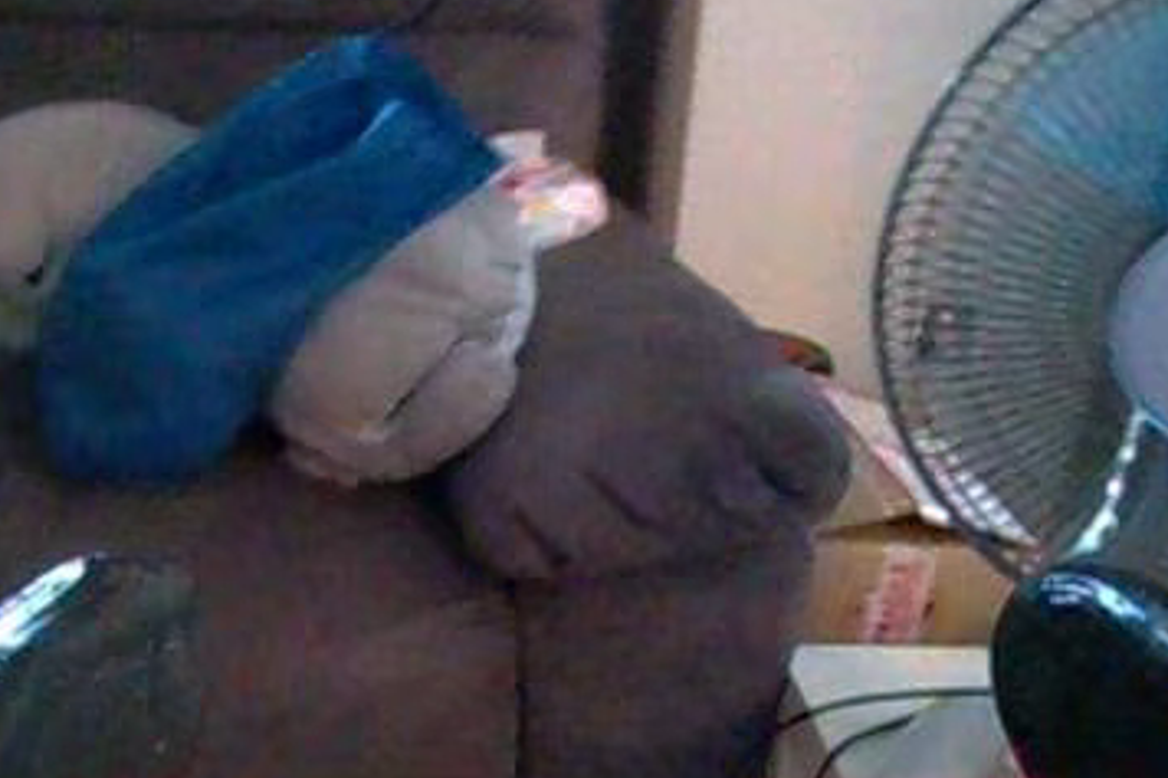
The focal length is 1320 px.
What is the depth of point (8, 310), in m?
1.08
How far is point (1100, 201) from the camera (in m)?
0.58
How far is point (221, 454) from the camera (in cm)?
94.8
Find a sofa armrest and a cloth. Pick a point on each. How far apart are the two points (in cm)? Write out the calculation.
Sofa armrest: at (657, 441), depth ≈ 86.9 cm
Cloth: at (182, 303), depth ≈ 88.5 cm
Gap in the image plane ≈ 33.1 cm
Depth gap = 88.5 - 86.9 = 1.6 cm
Total distance = √(gap in the image plane² + depth gap²) = √(33.1² + 1.6²) = 33.1 cm
